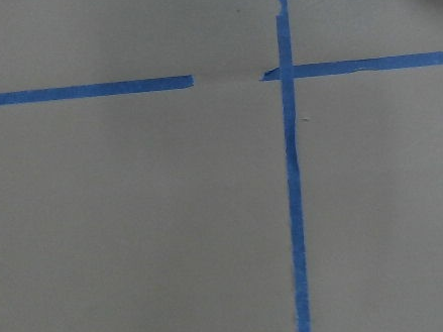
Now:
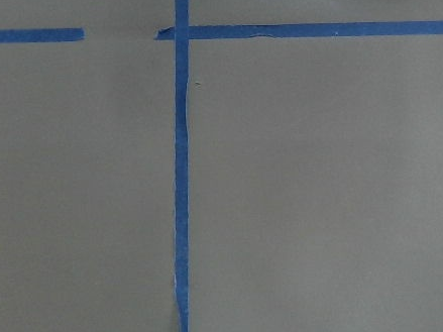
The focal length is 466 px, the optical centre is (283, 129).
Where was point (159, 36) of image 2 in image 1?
[265, 77]
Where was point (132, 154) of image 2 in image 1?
[247, 192]
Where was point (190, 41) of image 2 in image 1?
[295, 80]
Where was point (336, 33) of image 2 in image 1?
[436, 62]
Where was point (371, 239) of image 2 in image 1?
out of view
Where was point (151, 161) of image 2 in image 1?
[266, 198]
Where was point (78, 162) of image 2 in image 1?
[195, 204]
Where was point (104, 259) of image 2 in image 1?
[226, 298]
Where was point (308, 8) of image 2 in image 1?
[406, 40]
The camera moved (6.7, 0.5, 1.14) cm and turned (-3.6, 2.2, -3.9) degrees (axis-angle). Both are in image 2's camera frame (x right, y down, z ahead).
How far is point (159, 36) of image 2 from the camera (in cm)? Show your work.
Match in image 1: (265, 77)
Lens distortion: small
With the camera's turn undone = (265, 77) rotated by (3.6, -2.2, 3.9) degrees = (251, 45)
Shift in x = 251 - 159 = 92 px
Pixels from centre = 251 - 283 = -32 px
Depth = (focal length * move right - pixels from centre * move ahead) / shift = (466 * 6.7 - (-32) * 1.14) / 92 = (3122.2 - (-36.48)) / 92 = 3158.68 / 92 = 34.3 cm
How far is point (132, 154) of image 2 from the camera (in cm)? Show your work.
Match in image 1: (247, 192)
Lens distortion: small
With the camera's turn undone = (247, 192) rotated by (3.6, -2.2, 3.9) degrees = (226, 159)
Shift in x = 226 - 132 = 94 px
Pixels from centre = 226 - 283 = -57 px
Depth = (focal length * move right - pixels from centre * move ahead) / shift = (466 * 6.7 - (-57) * 1.14) / 94 = (3122.2 - (-64.98)) / 94 = 3187.18 / 94 = 33.9 cm
